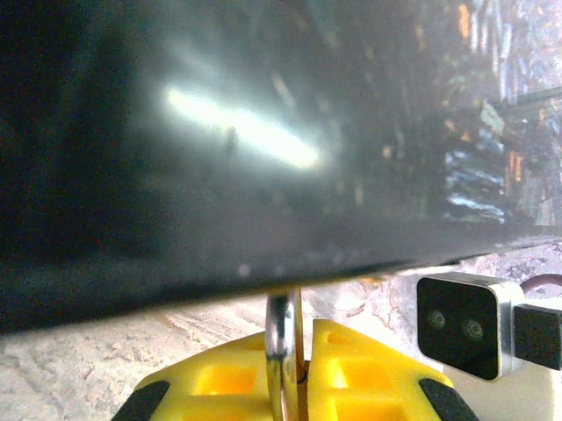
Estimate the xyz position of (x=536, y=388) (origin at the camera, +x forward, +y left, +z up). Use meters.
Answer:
(0.150, -0.110, -0.078)

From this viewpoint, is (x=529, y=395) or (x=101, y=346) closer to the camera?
(x=101, y=346)

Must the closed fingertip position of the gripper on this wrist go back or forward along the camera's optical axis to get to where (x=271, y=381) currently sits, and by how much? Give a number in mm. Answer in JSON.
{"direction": "back", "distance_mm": 33}

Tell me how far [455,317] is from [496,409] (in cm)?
4.6

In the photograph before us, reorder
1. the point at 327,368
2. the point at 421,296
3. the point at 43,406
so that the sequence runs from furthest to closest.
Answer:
the point at 421,296 > the point at 43,406 > the point at 327,368

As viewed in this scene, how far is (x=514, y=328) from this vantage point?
0.15m

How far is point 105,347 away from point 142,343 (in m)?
0.01

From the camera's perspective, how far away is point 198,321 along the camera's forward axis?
0.12 m

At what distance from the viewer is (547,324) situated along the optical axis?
0.459 feet

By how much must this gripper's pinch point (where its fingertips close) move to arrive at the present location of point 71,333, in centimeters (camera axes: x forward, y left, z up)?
(0.1, 6.0, 0.1)

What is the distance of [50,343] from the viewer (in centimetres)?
9.0

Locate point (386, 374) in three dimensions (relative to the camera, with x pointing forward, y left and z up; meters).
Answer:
(0.063, -0.019, -0.030)

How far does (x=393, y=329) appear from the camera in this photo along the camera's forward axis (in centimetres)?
26.0

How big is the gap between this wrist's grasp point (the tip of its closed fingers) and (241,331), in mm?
55

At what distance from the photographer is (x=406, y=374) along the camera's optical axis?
6.2cm

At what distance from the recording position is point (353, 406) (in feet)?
0.19

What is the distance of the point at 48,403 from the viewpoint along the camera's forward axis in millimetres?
90

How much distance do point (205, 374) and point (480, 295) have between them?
134mm

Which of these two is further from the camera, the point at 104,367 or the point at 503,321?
the point at 503,321

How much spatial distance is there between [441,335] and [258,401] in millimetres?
139

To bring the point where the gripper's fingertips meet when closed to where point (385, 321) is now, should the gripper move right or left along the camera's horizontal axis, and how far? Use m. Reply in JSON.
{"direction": "right", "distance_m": 0.071}

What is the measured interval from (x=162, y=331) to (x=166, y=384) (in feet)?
0.19

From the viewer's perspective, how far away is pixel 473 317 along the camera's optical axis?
0.15 metres

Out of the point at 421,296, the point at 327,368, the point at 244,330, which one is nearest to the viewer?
the point at 327,368

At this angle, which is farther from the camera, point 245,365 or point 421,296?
point 421,296

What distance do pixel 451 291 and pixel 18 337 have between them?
164mm

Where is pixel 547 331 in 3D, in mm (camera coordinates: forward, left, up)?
(140, -108, -50)
